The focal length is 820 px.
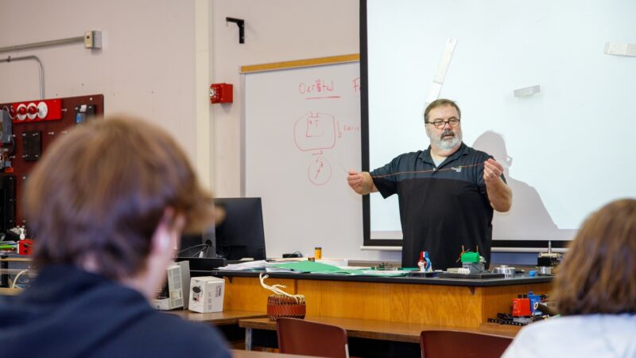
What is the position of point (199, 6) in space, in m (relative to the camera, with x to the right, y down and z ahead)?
(-0.93, -1.34, 6.36)

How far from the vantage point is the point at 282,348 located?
313 cm

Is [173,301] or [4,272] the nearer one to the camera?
[173,301]

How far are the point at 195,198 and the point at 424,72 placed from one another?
4.33 m

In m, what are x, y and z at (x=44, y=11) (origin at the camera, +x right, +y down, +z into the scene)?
(-2.53, -1.55, 7.54)

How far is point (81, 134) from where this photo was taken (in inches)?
34.0

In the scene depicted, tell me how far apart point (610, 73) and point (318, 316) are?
2111 mm

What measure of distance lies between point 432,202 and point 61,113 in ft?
13.5

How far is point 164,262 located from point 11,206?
669 centimetres

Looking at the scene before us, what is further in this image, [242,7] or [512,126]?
[242,7]

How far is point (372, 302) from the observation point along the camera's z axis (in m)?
3.49

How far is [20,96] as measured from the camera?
7609 mm

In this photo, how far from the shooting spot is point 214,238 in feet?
14.8

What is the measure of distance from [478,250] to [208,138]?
107 inches

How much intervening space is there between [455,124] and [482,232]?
0.60m

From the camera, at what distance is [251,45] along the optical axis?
240 inches

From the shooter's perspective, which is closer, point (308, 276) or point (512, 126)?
point (308, 276)

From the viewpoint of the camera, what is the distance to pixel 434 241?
14.2 feet

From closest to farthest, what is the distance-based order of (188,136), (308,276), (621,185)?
(308,276), (621,185), (188,136)

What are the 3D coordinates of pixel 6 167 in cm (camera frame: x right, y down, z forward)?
(-286, -11, 748)

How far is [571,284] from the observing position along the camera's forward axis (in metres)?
1.41

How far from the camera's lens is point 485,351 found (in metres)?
2.49

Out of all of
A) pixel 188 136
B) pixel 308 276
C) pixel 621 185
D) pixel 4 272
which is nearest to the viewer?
pixel 308 276
